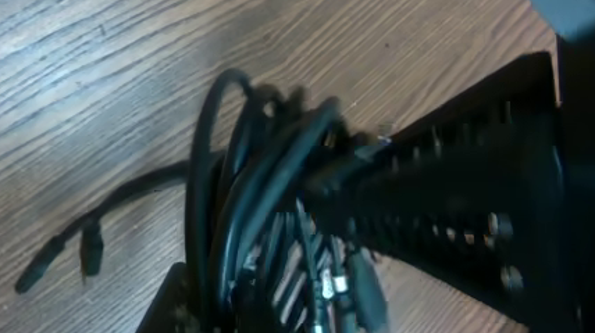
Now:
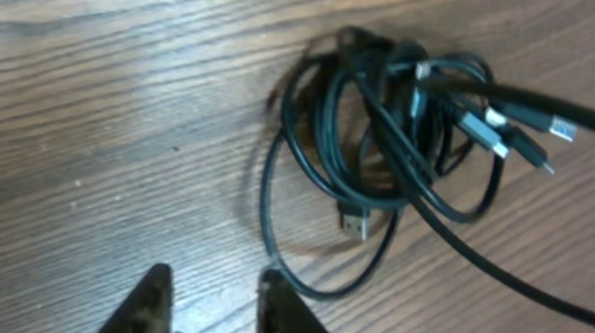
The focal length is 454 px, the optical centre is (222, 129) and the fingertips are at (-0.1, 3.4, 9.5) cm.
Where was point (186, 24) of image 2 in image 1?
out of view
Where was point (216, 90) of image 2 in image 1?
out of view
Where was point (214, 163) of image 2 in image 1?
[7, 272]
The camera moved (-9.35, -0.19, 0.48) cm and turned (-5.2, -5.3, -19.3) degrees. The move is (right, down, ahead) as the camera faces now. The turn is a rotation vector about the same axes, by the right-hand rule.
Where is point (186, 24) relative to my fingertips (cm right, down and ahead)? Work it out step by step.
In image 1: out of view, so can't triangulate
Depth ≈ 21.3 cm
Right of the camera = (x − centre x) × depth ÷ focal length = (186 − 222) × 21.3 ÷ 454 = -1.7 cm
Down from the camera = (y − centre y) × depth ÷ focal length = (24 − 129) × 21.3 ÷ 454 = -4.9 cm
Offset = (right, down, depth) − fingertips = (-1.7, -4.9, 21.3) − (-0.1, 3.4, 9.5) = (-1.6, -8.3, 11.8) cm
Between the fingers? no
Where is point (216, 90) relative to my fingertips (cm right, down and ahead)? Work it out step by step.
In image 1: out of view, so can't triangulate
Depth ≈ 22.1 cm
Right of the camera = (x − centre x) × depth ÷ focal length = (216 − 222) × 22.1 ÷ 454 = -0.3 cm
Down from the camera = (y − centre y) × depth ÷ focal length = (90 − 129) × 22.1 ÷ 454 = -1.9 cm
Offset = (right, down, depth) − fingertips = (-0.3, -1.9, 22.1) − (-0.1, 3.4, 9.5) = (-0.2, -5.3, 12.6) cm
Between the fingers? no
